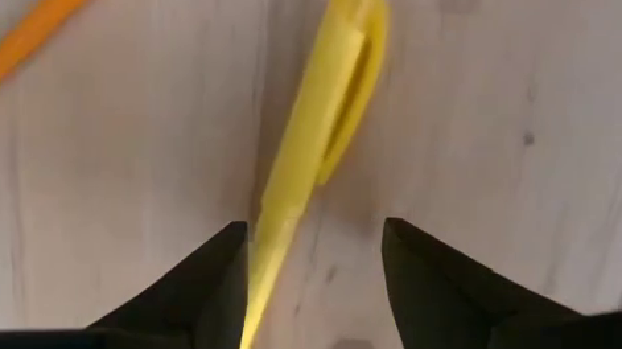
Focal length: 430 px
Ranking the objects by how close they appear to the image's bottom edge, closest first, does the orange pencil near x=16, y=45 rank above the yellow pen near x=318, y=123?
No.
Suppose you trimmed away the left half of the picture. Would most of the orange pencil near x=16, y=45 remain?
No.
